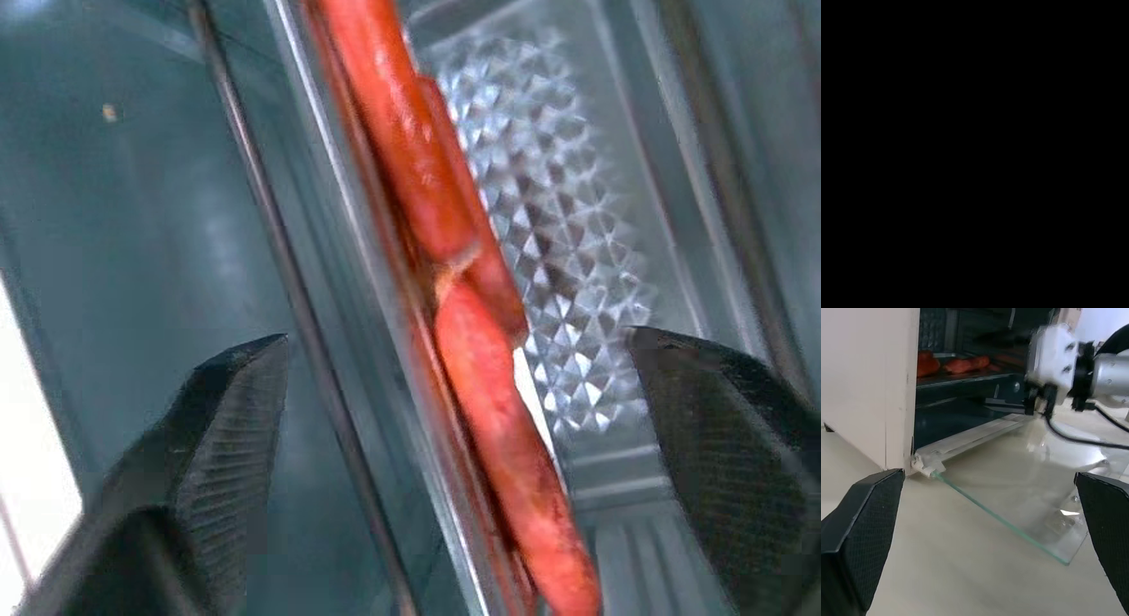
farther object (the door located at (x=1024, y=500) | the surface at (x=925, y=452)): The door located at (x=1024, y=500)
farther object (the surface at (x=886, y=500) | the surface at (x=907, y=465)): The surface at (x=907, y=465)
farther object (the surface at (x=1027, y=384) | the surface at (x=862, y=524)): The surface at (x=1027, y=384)
